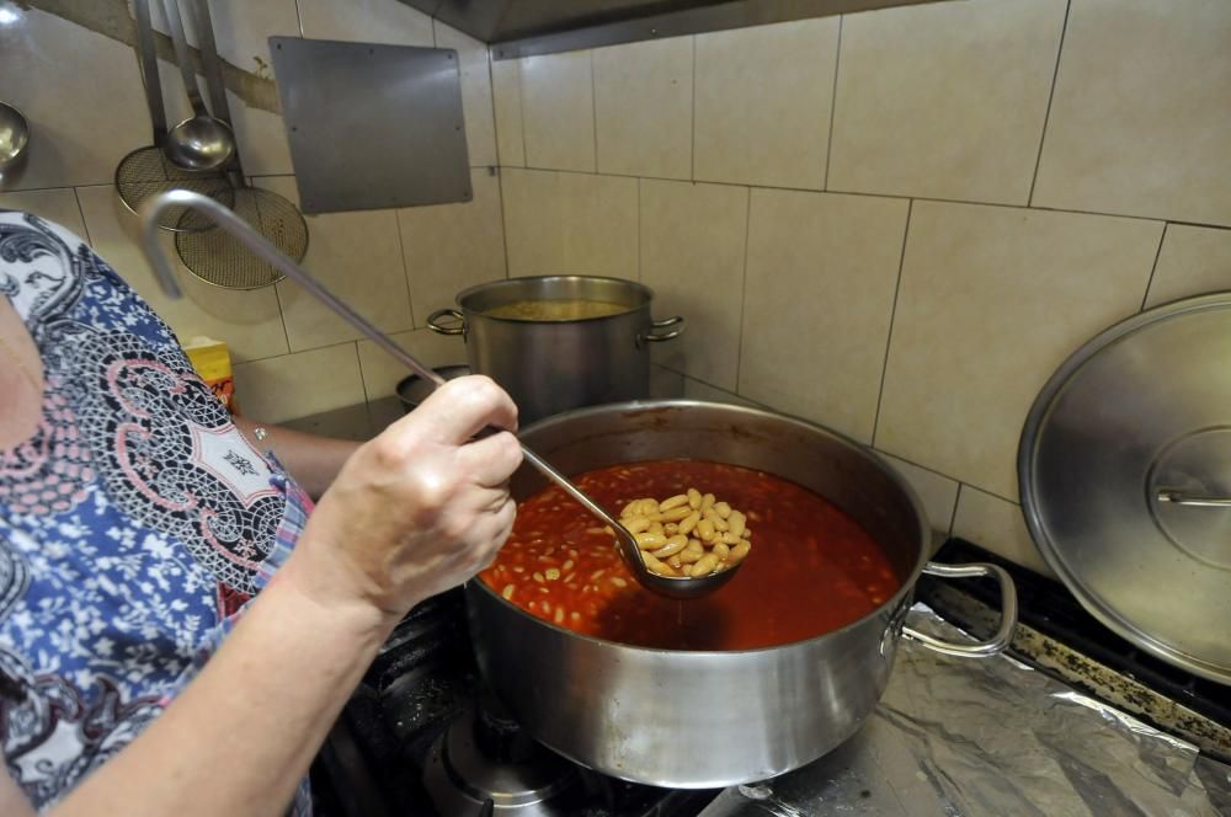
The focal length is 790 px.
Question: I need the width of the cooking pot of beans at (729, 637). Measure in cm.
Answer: 50.0 cm

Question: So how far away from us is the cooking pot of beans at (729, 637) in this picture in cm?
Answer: 71.5 cm

